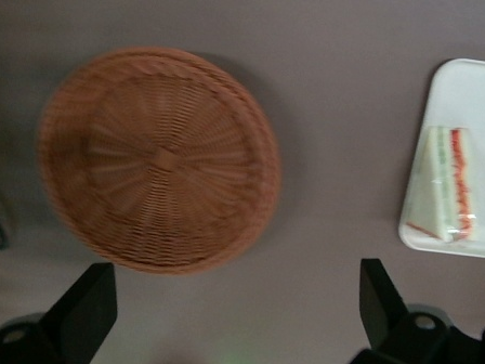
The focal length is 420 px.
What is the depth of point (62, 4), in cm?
50.6
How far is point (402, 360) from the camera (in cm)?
9.0
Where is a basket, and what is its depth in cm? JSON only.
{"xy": [158, 148], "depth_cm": 54.0}
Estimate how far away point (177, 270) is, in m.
0.538
